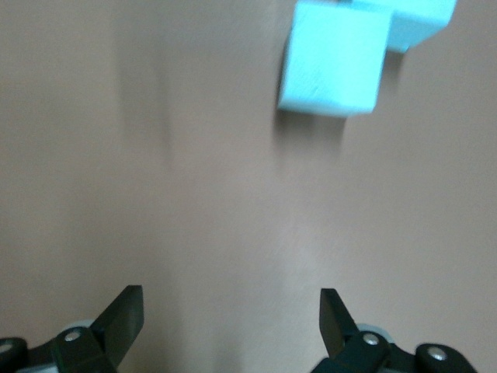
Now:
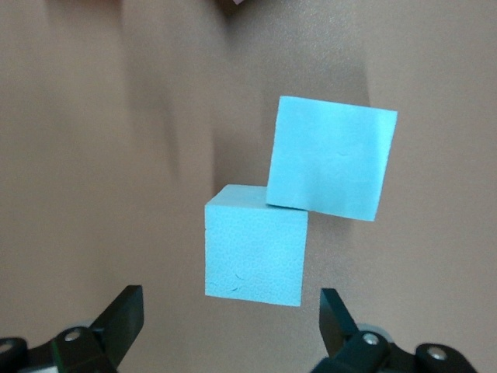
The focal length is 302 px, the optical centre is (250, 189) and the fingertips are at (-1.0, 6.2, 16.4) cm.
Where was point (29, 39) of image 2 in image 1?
out of view
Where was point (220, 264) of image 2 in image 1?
[304, 61]
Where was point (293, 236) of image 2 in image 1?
[375, 35]
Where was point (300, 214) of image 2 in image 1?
[385, 12]
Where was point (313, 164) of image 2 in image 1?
out of view
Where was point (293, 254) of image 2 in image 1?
[373, 53]
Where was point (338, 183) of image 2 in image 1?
out of view
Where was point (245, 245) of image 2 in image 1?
[329, 43]
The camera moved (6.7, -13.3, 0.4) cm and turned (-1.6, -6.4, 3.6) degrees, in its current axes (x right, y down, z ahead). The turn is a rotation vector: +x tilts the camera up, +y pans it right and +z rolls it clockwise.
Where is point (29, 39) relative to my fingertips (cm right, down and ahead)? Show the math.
Same point in image 1: out of view, so can't triangulate
Depth by eye ≈ 23.0 cm
Right of the camera ≈ -17.1 cm
Down from the camera ≈ -11.6 cm
Offset = (right, down, depth) - fingertips = (-17.1, -11.6, 23.0) - (-1.0, 6.2, 16.4) = (-16.1, -17.8, 6.6) cm
Would the fingertips close on that exact spot? no
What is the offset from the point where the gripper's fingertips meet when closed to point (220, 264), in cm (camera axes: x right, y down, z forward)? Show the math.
Same point in image 1: (304, 61)
Lens distortion: small
Corrected for the turn = (304, 61) rotated by (1.6, 6.4, -3.6) degrees = (332, 43)
Shift in y = 43 - 264 = -221 px
Pixels from centre = 43 - 189 = -146 px
Depth = (focal length * move down - pixels from centre * move ahead) / shift = (302 * (-13.3) - (-146) * 0.4) / (-221) = (-4016.6 - (-58.4)) / (-221) = -3958.2 / (-221) = 17.9 cm
Right of the camera = (x - centre x) * depth / focal length = (220 - 250) * 17.9 / 302 = -1.8 cm
Down from the camera = (y - centre y) * depth / focal length = (264 - 189) * 17.9 / 302 = 4.4 cm
Offset = (right, down, depth) - fingertips = (-1.8, 4.4, 17.9) - (-1.0, 6.2, 16.4) = (-0.8, -1.8, 1.5) cm
Would the fingertips close on that exact spot? no
